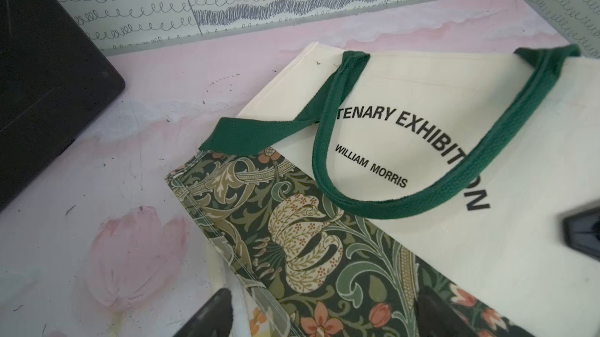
**Question:** Which way is the green strap at <239, 136> from the fingertips, left or right, and how far?
**Answer:** 4.2 inches left

**Question:** Before grasping the bag at <404, 149>, should you move the gripper right? True or false?
**Answer:** true

